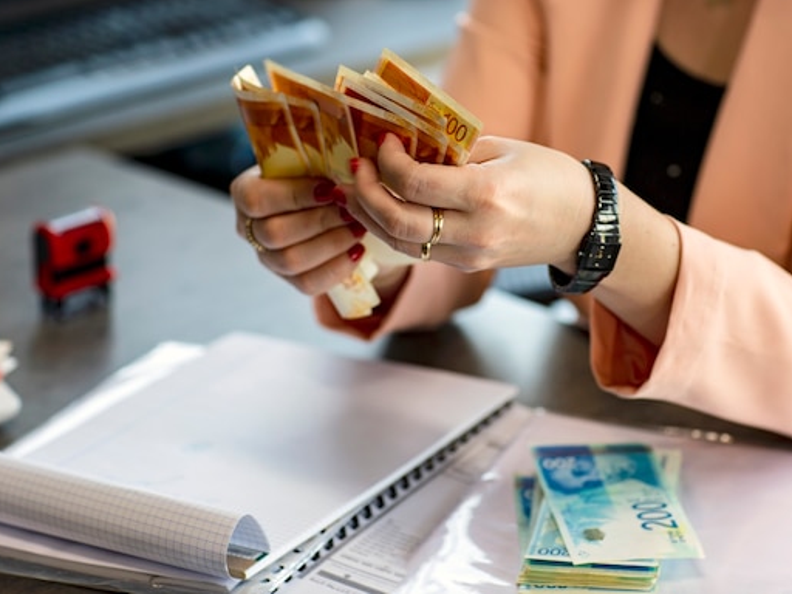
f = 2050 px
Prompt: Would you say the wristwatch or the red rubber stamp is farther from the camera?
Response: The red rubber stamp

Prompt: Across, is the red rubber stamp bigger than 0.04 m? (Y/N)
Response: Y

